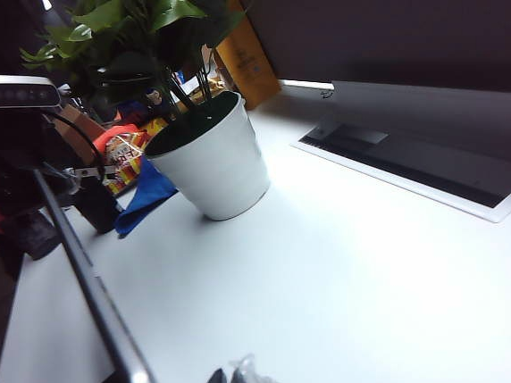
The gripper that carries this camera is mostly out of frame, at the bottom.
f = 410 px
What forward distance along the approach axis separates the fingertips from the potted plant?
A: 17.3 centimetres
B: 79.2 centimetres
C: 37.0 centimetres
D: 8.1 centimetres
C: 37.0 centimetres
what sideways move puts the gripper in line with the potted plant?
A: left by 14.4 centimetres
B: right by 14.4 centimetres
A: left by 14.4 centimetres
